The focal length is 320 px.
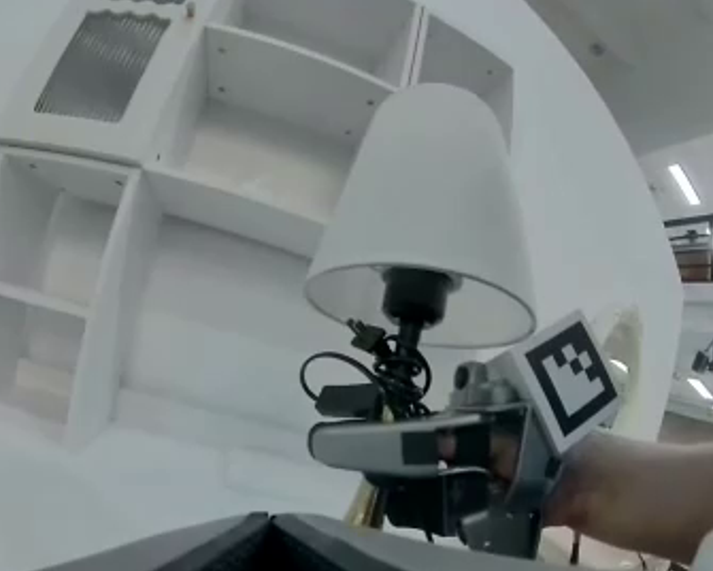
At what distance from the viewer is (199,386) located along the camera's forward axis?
0.66m

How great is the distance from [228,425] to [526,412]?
670 mm

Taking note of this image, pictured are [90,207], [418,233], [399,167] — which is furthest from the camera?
[90,207]

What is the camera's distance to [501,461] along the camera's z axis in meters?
0.17

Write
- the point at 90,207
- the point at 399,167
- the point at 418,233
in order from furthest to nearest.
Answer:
1. the point at 90,207
2. the point at 399,167
3. the point at 418,233

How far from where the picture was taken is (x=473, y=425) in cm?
17.7

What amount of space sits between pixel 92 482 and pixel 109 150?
53.2cm

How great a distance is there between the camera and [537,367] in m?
0.17

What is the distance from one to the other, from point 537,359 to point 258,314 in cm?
64.9

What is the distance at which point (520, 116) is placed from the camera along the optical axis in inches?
30.88

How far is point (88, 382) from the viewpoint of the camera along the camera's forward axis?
393 millimetres

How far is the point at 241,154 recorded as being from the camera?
0.75 meters

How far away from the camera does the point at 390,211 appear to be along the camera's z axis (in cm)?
18.6

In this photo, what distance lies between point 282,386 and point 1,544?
63.2 centimetres

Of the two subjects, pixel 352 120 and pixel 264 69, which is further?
pixel 352 120

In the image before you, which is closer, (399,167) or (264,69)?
(399,167)

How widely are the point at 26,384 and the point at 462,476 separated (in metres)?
0.88

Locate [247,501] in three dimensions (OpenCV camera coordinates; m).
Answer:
(-0.175, 0.370, 0.447)

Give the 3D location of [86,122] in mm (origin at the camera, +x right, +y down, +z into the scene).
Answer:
(-411, -298, 402)

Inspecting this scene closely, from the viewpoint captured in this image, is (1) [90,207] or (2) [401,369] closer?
(2) [401,369]

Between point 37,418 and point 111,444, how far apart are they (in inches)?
6.56

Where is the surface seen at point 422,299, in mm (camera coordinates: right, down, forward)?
(45, 9, 226)

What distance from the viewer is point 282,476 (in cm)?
59.1
